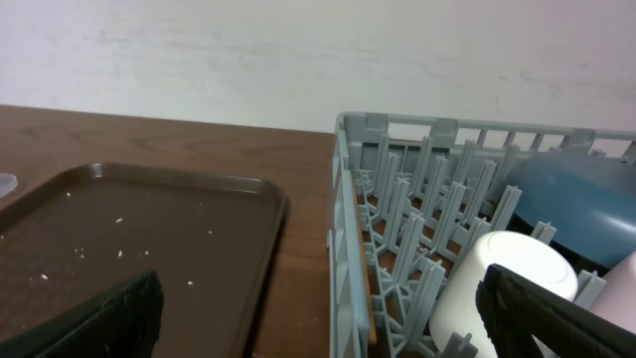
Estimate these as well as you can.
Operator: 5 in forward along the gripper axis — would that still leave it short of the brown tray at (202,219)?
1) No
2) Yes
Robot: 2
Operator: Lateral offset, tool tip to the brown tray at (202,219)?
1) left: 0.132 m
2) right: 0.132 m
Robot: 1
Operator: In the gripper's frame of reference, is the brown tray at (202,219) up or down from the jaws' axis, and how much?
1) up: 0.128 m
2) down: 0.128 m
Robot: 2
